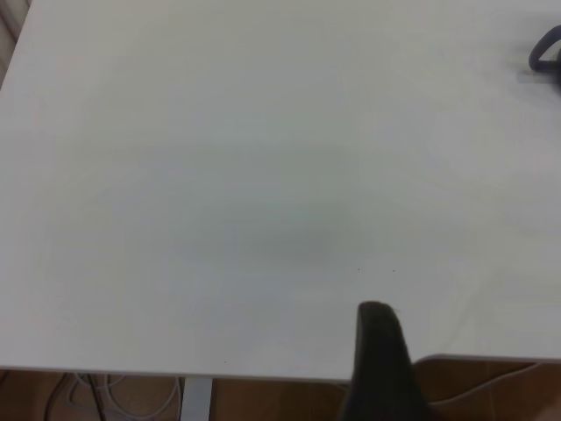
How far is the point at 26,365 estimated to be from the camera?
447mm

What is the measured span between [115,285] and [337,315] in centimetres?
19.8

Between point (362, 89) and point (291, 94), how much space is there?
0.08 meters

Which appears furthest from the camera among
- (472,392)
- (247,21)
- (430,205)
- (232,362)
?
(472,392)

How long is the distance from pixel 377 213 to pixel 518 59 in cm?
25.3

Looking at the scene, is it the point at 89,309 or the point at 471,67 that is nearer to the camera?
the point at 89,309

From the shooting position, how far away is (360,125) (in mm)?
557

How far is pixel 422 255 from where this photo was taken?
0.49m

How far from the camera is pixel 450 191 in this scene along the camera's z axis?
0.52 meters

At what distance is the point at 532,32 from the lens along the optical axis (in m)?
0.61

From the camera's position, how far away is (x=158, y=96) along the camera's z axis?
574 mm

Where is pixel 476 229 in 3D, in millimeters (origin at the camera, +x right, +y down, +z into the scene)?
(177, 12, 503)

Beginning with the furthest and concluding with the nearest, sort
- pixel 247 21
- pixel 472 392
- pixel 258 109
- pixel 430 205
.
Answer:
1. pixel 472 392
2. pixel 247 21
3. pixel 258 109
4. pixel 430 205

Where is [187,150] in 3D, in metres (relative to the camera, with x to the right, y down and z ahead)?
(-0.100, -0.067, 0.543)

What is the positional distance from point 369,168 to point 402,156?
3.7 cm

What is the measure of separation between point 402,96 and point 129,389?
2.858 ft

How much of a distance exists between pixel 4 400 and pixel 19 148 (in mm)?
813

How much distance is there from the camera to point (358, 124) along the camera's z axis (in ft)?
1.83

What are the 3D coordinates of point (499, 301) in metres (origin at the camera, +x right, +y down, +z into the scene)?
(0.185, 0.074, 0.472)

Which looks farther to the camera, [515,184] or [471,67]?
[471,67]

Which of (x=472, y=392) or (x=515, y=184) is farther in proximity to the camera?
(x=472, y=392)

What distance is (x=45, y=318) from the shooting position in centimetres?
46.6

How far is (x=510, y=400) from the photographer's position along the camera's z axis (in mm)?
1127
